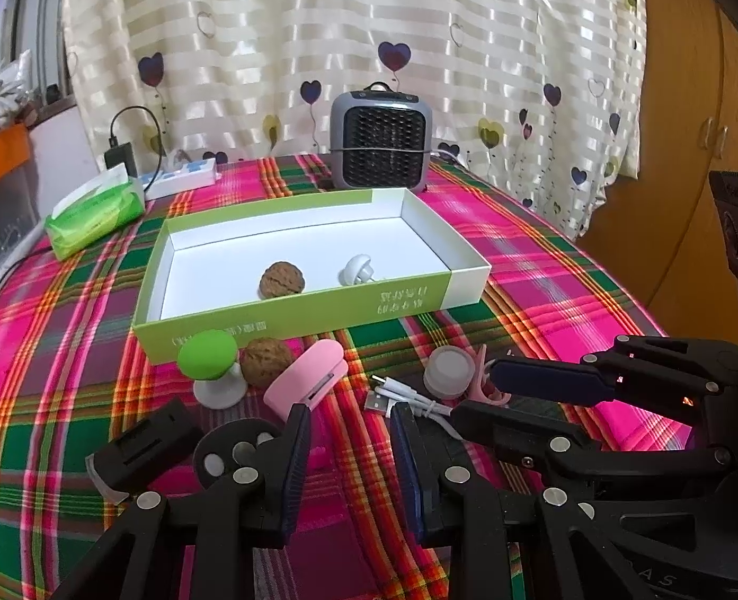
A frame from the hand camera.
In this picture, how far from the camera is point (371, 347)? Reply in plain English.
=> The camera is 201 mm from point (371, 347).
How far away from the viewer does point (561, 378) sit? Reply in plain English.
=> Its depth is about 119 mm.
Between point (561, 378) and point (472, 193), what's the distance? Reply in plain English.
=> My estimate is 391 mm.
